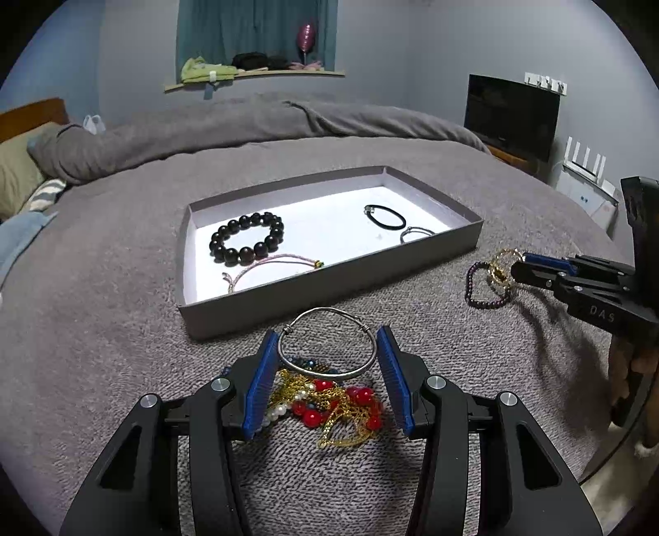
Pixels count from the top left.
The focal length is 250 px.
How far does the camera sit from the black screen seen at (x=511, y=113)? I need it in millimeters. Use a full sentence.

From where the picture was taken, the black screen seen at (x=511, y=113) is about 1010 mm away.

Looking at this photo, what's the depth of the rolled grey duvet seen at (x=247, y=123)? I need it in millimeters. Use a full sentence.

From where the picture was taken, the rolled grey duvet seen at (x=247, y=123) is about 644 mm away.

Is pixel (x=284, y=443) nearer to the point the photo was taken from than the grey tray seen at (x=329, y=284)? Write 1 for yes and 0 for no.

1

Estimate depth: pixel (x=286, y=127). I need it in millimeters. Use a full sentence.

The camera sees pixel (x=286, y=127) at a depth of 673 mm.

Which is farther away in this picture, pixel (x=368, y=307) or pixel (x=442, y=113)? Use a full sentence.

Of pixel (x=368, y=307) and pixel (x=442, y=113), the one with the larger depth is pixel (x=442, y=113).

